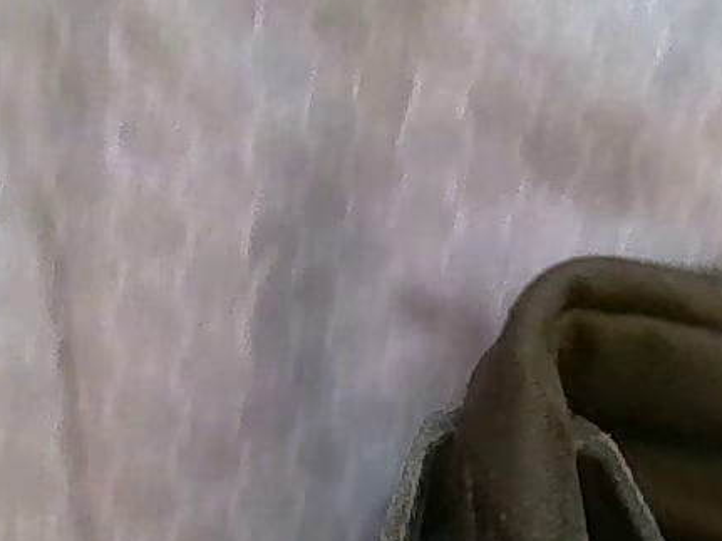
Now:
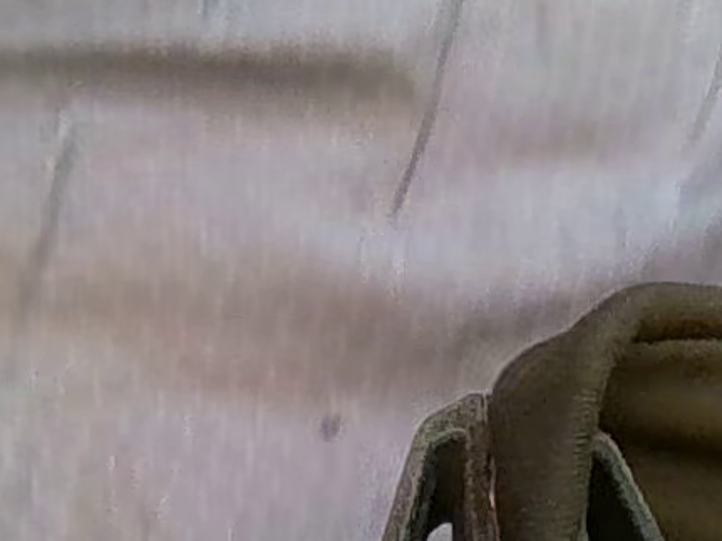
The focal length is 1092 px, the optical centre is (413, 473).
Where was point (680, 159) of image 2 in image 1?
out of view
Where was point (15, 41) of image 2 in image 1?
out of view
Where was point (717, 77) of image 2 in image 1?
out of view
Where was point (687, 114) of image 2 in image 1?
out of view
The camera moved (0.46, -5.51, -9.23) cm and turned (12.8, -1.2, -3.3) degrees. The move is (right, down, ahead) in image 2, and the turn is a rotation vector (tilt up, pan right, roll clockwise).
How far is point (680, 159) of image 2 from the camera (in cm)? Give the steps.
In image 1: out of view, so can't triangulate
Depth by eye ≈ 24.1 cm
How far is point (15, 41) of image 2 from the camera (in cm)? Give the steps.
In image 1: out of view, so can't triangulate
Depth by eye ≈ 21.7 cm
